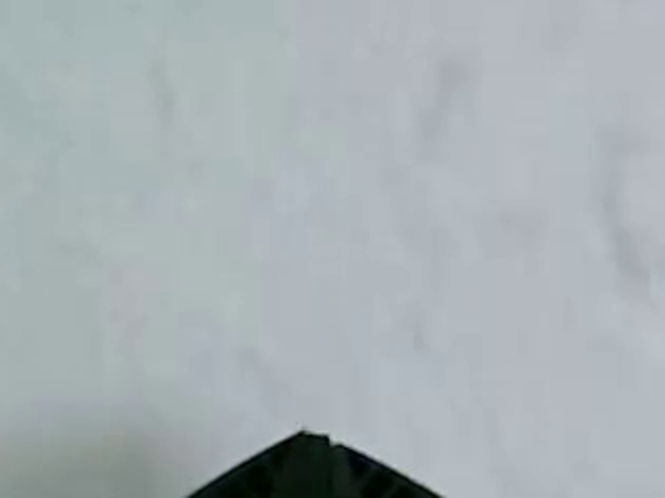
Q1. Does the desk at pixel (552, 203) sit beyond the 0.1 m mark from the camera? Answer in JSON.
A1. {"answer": true}

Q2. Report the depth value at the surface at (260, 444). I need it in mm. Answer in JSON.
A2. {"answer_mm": 170}

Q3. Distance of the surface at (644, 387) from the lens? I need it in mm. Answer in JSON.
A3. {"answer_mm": 170}

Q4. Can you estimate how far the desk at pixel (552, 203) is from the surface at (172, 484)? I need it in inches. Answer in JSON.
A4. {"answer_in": 4}

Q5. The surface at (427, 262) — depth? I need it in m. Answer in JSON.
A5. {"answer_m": 0.18}

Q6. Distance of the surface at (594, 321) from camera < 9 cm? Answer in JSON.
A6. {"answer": false}

